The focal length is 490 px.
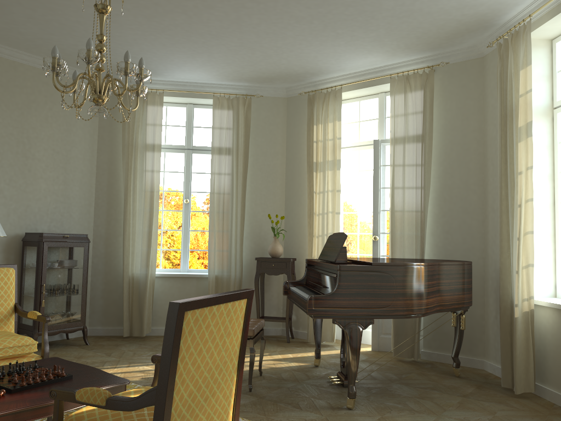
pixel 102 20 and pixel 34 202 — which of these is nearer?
pixel 102 20

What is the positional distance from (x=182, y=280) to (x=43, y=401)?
4.43 metres

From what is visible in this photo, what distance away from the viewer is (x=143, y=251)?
6604 mm

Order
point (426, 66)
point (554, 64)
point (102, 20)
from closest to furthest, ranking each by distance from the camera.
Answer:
point (102, 20)
point (554, 64)
point (426, 66)

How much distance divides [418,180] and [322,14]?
2190mm

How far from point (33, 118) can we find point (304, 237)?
12.7ft

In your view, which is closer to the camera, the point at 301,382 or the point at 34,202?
the point at 301,382

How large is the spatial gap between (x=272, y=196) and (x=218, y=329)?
5.01 metres

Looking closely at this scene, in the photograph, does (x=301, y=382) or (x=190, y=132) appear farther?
(x=190, y=132)

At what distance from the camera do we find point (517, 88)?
456 centimetres

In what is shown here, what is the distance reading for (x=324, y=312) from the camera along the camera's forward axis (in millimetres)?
3877

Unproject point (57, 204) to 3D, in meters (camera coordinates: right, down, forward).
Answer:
(-2.93, -0.08, 6.38)

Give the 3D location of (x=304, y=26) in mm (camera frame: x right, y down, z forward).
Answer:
(257, -1934, 5113)

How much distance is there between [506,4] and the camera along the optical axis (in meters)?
4.55

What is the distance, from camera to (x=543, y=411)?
156 inches

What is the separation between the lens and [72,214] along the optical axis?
6.54 m

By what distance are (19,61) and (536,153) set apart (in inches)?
237

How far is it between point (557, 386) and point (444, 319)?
1535 millimetres

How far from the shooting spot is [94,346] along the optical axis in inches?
236

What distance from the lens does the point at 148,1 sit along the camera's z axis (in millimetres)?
4647

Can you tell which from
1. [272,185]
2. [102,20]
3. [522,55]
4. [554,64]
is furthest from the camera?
[272,185]

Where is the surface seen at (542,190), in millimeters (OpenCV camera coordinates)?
(2545, -194, 4717)

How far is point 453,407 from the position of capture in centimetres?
403
